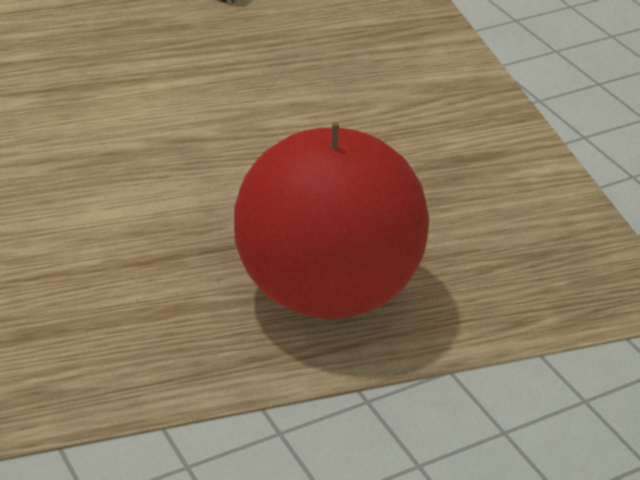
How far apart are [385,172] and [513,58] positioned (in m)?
0.218

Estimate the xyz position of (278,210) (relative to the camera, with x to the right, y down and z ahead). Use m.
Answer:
(-0.015, -0.010, 0.502)

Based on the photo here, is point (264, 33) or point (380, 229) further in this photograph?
point (264, 33)

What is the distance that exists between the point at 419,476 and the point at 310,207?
0.100 metres

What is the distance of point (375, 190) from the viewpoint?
0.502m

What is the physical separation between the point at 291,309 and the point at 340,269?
33mm

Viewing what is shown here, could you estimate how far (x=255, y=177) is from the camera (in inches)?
20.30

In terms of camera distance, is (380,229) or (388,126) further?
(388,126)

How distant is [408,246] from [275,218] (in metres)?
0.049

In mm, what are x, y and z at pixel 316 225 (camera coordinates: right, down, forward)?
(-1, -5, 497)

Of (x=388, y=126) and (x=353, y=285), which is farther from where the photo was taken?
(x=388, y=126)

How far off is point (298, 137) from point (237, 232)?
0.136ft

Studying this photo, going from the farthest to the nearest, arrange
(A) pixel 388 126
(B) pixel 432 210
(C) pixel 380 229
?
(A) pixel 388 126, (B) pixel 432 210, (C) pixel 380 229

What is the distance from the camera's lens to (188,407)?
500 mm

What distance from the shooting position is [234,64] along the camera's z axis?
689 mm

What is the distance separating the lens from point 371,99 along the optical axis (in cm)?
66.7

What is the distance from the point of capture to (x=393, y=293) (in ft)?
1.706

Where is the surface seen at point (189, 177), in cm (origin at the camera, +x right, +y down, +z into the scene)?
(-5.6, -2.7, 61.2)

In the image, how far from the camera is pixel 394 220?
504 millimetres

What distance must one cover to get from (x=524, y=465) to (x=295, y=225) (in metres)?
0.114

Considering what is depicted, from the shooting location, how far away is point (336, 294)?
1.663ft

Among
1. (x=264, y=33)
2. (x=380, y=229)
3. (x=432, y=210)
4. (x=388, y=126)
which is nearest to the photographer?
(x=380, y=229)

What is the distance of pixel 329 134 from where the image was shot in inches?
20.50
